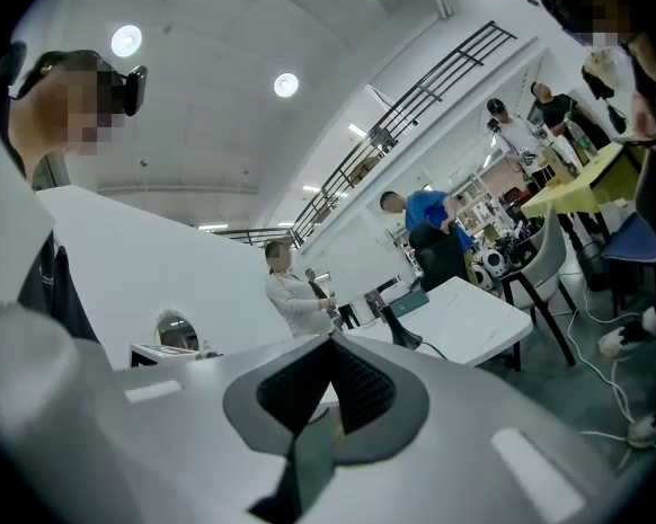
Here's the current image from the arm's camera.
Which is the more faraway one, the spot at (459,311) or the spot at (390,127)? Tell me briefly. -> Probably the spot at (390,127).
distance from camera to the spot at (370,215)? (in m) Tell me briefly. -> 3.43 metres from the camera.
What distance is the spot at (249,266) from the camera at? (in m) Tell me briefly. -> 2.61 metres or so.
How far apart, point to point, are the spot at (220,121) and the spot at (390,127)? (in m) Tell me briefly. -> I get 3.87 metres.
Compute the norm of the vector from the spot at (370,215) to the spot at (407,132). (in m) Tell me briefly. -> Somewhere around 1.94 metres.
